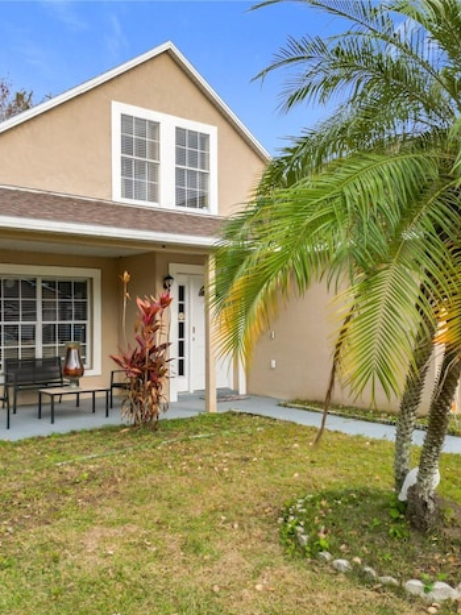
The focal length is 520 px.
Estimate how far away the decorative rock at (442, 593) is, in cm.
322.7
